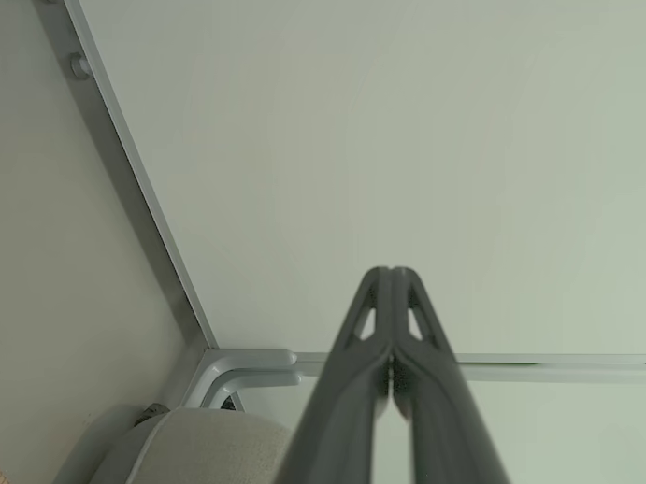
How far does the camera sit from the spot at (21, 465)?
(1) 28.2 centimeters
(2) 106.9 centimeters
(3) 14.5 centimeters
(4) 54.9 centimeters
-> 4
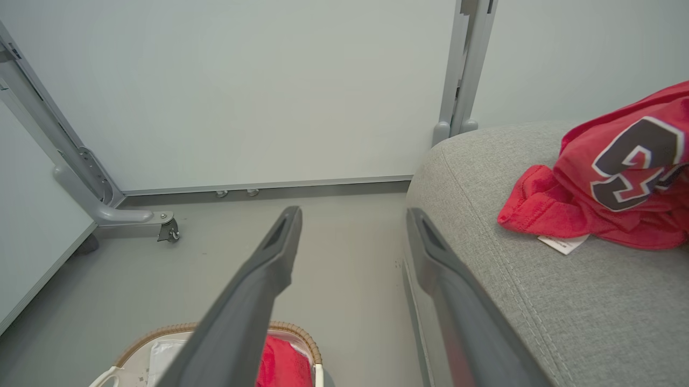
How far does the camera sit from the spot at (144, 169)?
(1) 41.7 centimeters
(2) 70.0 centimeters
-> 2
